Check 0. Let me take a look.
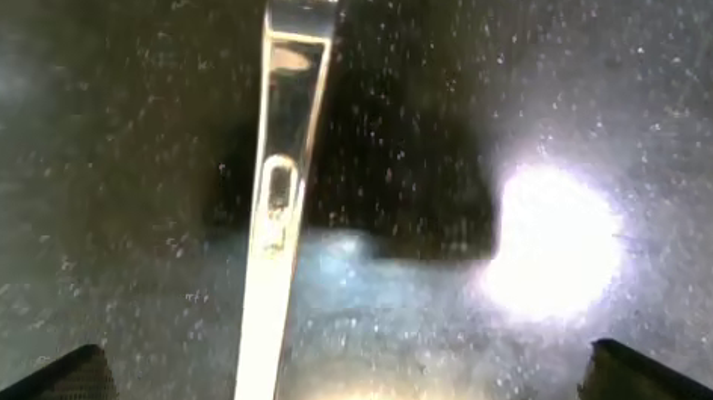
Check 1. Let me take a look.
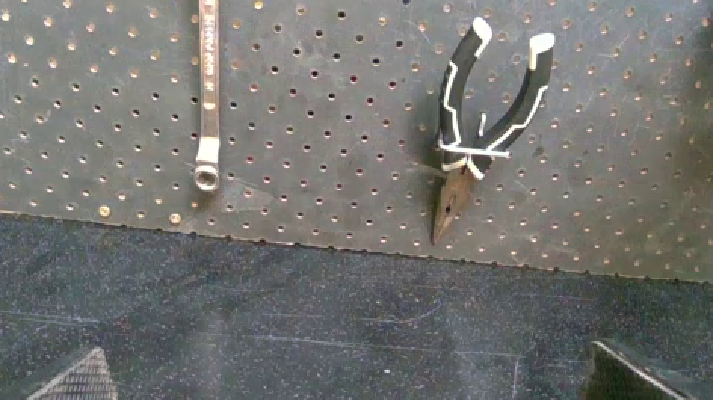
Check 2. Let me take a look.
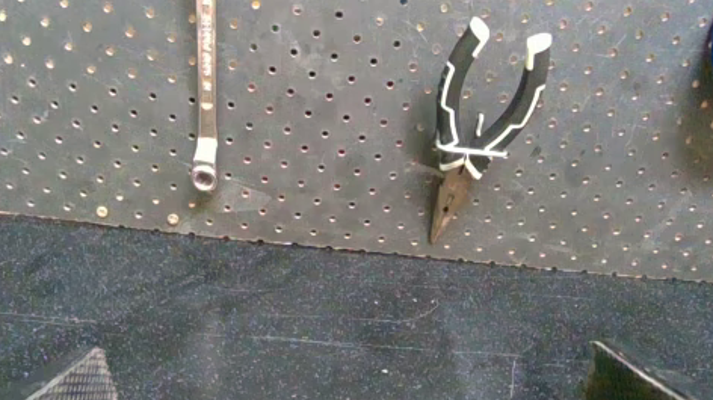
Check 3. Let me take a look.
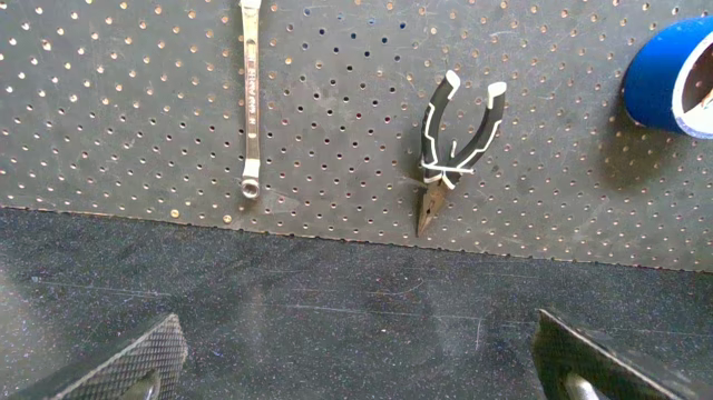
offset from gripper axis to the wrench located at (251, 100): left 3.9 in, up 0.5 in
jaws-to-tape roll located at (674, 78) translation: right 9.2 in, up 1.4 in, forward 9.1 in
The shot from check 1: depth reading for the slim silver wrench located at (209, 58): 12.1 in
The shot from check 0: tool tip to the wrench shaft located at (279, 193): 1.9 in
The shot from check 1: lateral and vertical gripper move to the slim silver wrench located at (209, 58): left 3.8 in, up 0.5 in
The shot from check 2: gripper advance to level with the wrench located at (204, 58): 9.4 in
